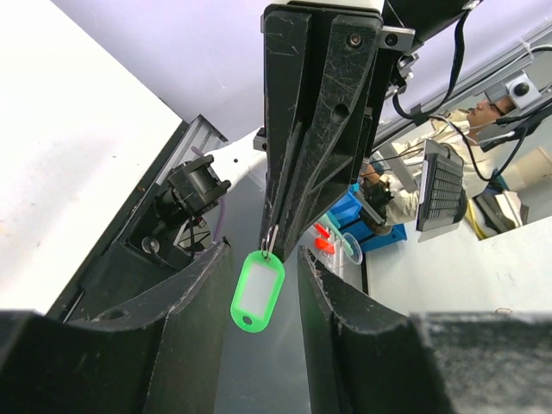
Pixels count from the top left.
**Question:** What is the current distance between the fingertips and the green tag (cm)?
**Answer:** It measures 2.5cm.

